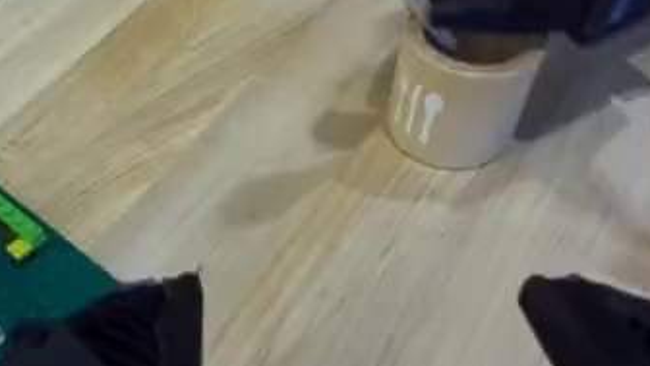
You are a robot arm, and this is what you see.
> If I'm looking through this camera, how far away is the spot at pixel x=182, y=20? Answer in inches.
Approx. 15.9 inches.
> Find the depth of the spot at pixel x=494, y=184. Answer in inches.
Approx. 13.4 inches.
> How far away does the spot at pixel x=461, y=361 sit from the point where this was shot? Answer in inches.
Approx. 11.1 inches.
> The spot at pixel x=95, y=80 — depth? Answer in inches.
Approx. 14.5 inches.
> What's the distance to the spot at pixel x=86, y=192 from the camera position? Answer in inches.
Approx. 12.7 inches.
> So how far away from us is the spot at pixel x=215, y=111 in this picture? Answer in inches.
Approx. 14.2 inches.
> what is distance of the spot at pixel x=620, y=140 to the camera
Answer in inches.
Approx. 14.3 inches.
